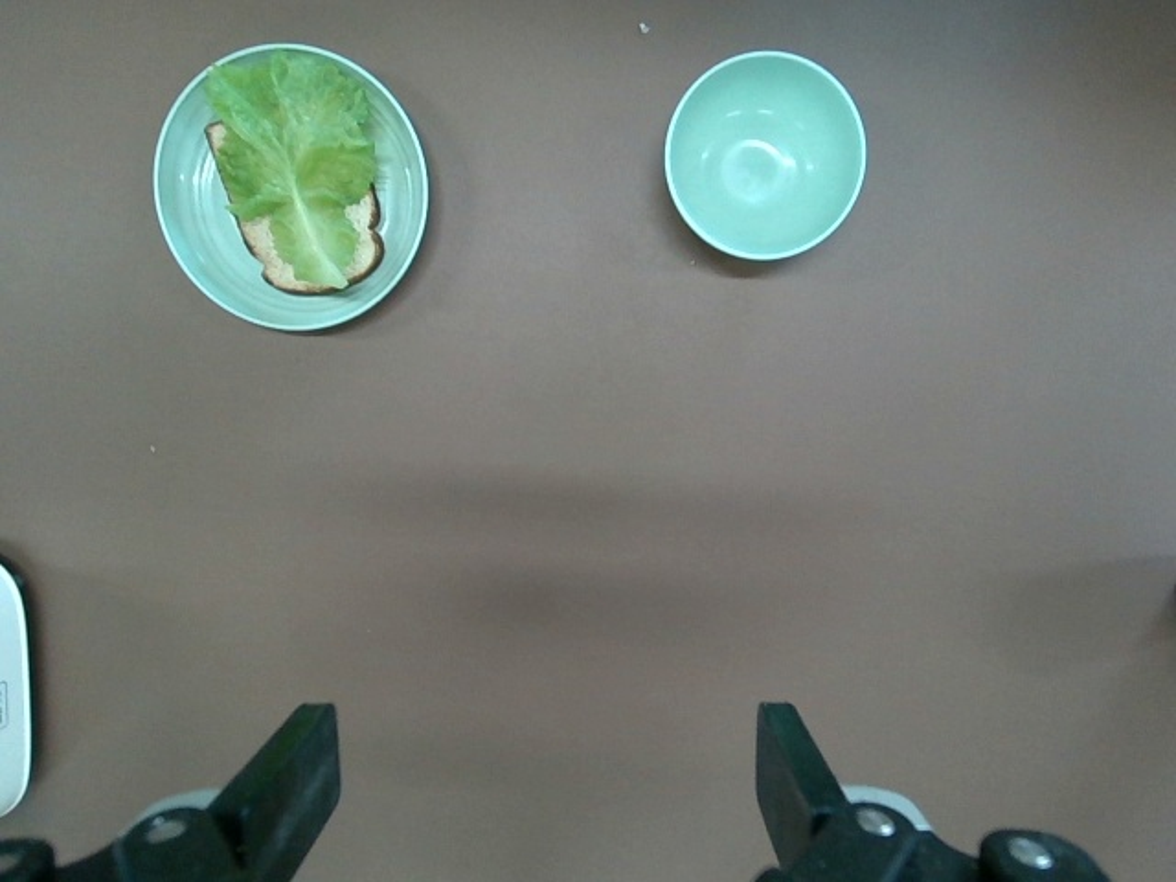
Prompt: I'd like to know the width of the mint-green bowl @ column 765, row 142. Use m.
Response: The mint-green bowl @ column 765, row 142: about 0.135 metres.

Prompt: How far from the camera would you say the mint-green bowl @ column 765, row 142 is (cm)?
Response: It's about 50.7 centimetres away.

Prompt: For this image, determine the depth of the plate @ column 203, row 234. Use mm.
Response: 529 millimetres.

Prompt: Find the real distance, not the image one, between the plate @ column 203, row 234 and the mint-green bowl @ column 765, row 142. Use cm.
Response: About 42.0 centimetres apart.

